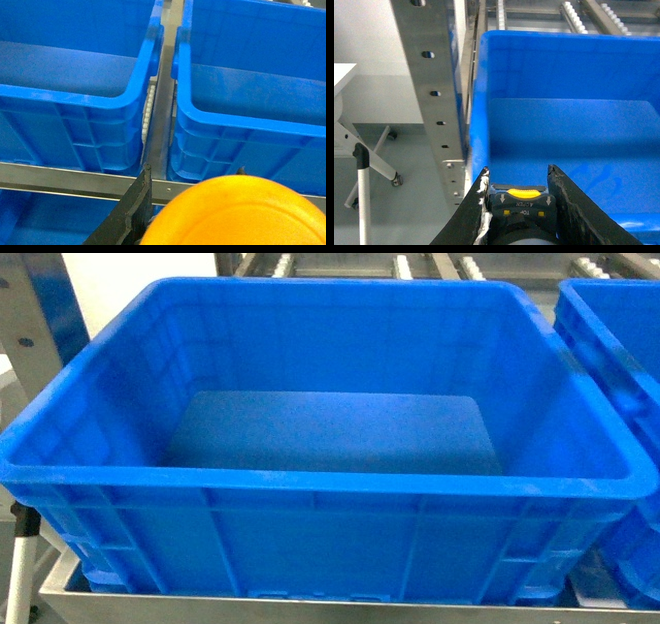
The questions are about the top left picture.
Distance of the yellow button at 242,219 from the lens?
6.4 cm
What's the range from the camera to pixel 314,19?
42.7 cm
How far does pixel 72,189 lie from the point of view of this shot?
36.7 cm
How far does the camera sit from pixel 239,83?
50.6 cm
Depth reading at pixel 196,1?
42.5 cm
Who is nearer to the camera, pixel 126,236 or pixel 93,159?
pixel 126,236
